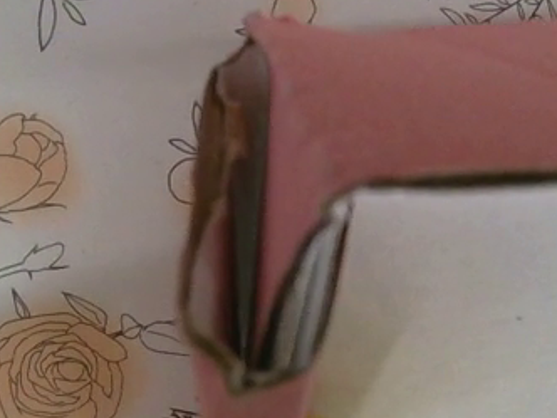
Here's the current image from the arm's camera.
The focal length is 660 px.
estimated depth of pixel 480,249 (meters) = 0.126
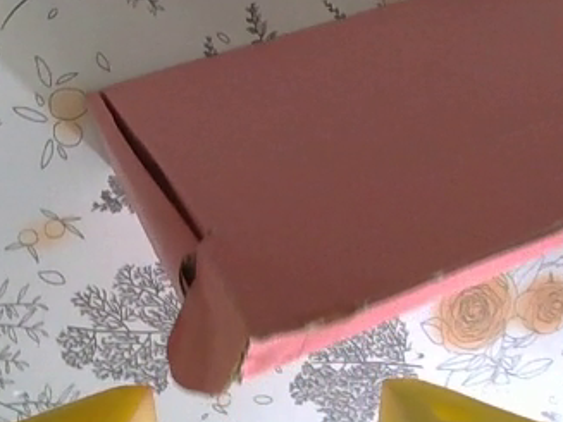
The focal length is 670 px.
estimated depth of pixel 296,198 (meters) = 0.122
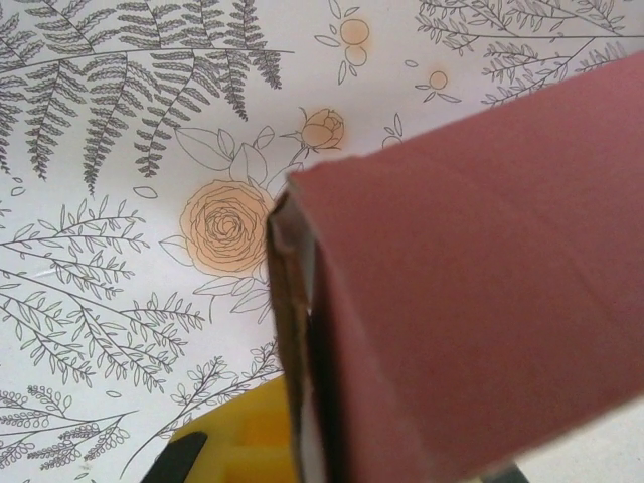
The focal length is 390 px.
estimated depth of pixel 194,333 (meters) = 0.165
